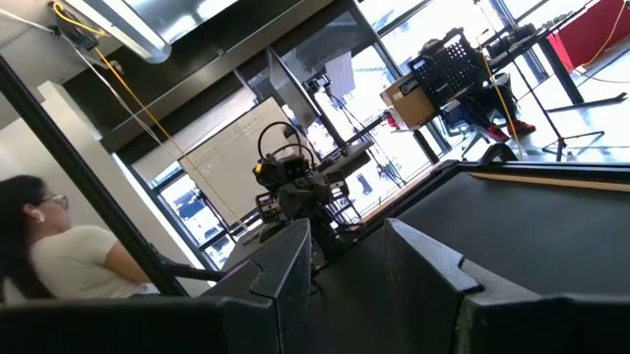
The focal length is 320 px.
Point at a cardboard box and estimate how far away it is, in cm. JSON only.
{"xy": [404, 96], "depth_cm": 238.3}
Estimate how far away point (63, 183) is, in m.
3.122
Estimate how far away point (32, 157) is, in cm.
307.5
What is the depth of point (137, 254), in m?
0.702
